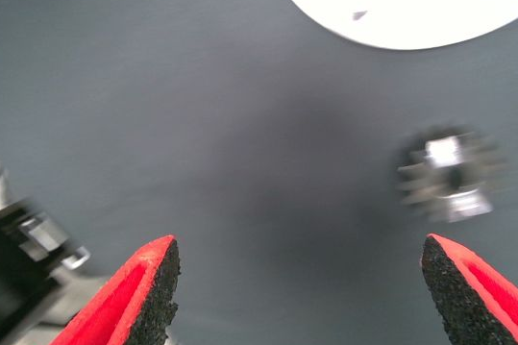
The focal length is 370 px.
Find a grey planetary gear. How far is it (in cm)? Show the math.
Position in the image: (451, 168)
Endpoints: (437, 221), (461, 128)
Apparent size = √((461 - 437)² + (221 - 128)²) = 96 px
Real size ≈ 5.0 cm
Distance = focal length · real size / apparent size = 370 · 5.0 / 96 = 19.3 cm
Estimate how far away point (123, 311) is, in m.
0.074
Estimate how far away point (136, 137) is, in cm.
20.2
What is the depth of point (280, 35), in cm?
17.3
